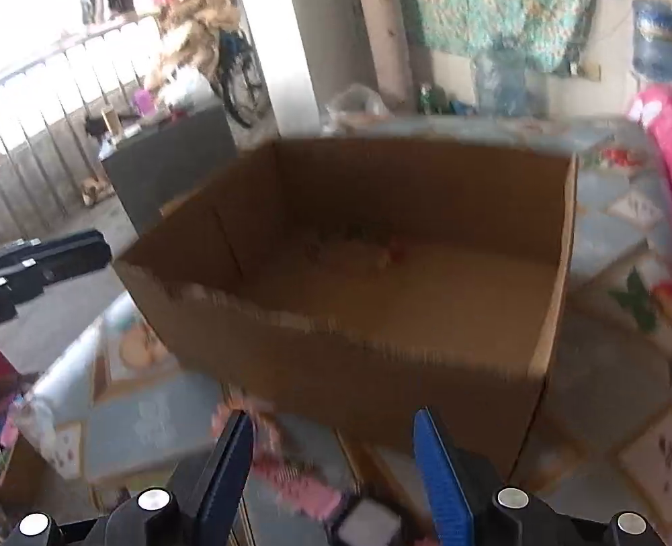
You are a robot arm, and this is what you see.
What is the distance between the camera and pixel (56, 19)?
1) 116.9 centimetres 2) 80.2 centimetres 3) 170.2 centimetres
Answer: 3
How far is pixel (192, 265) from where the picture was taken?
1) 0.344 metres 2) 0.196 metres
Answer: 1
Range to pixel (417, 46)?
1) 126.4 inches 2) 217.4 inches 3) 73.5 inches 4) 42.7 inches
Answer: 3
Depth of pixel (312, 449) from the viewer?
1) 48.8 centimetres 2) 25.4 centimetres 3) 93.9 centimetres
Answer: 2
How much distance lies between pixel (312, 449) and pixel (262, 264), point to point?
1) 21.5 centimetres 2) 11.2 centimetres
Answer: 1
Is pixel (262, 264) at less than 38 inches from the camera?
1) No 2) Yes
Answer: 2
